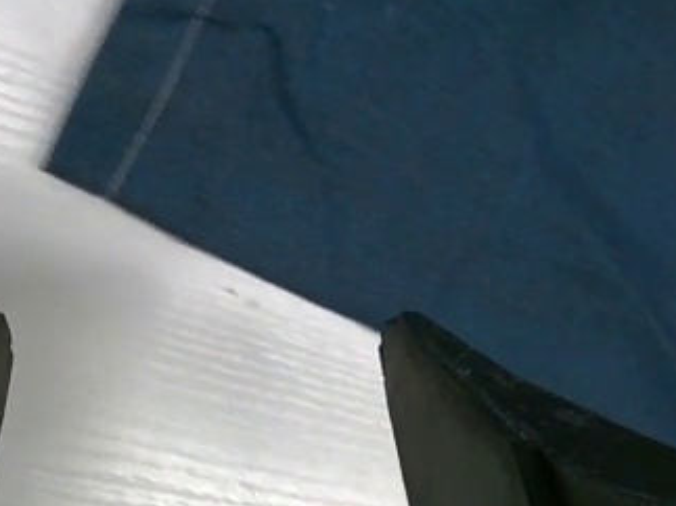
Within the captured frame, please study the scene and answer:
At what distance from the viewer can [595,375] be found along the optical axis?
27.3cm

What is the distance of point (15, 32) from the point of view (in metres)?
0.187

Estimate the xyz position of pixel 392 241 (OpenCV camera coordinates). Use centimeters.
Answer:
(1.5, -0.3, 23.5)

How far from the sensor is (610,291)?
0.272 m

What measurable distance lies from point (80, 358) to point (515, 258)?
5.18 inches

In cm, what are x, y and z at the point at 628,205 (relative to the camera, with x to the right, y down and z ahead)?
(9.1, -1.5, 27.2)

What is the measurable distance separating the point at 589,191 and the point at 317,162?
0.093 metres

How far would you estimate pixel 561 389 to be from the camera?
0.267 m

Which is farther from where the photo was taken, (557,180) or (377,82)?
(557,180)

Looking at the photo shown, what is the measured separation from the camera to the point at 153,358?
0.209 meters

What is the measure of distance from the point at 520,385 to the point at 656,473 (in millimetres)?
30

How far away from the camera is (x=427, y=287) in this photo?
24.2 centimetres

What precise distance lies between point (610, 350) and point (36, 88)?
0.632 ft

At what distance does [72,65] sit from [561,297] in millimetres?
162

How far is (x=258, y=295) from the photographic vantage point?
0.722ft

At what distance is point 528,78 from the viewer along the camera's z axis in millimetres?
250

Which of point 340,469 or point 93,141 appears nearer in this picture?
point 93,141

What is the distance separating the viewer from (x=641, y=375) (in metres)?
0.281

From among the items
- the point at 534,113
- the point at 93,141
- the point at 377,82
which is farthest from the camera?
the point at 534,113

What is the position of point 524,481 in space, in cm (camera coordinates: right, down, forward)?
(1.9, 2.3, 8.6)

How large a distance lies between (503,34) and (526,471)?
0.182m

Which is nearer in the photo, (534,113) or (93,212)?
(93,212)

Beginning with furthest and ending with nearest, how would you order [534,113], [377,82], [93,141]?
[534,113], [377,82], [93,141]
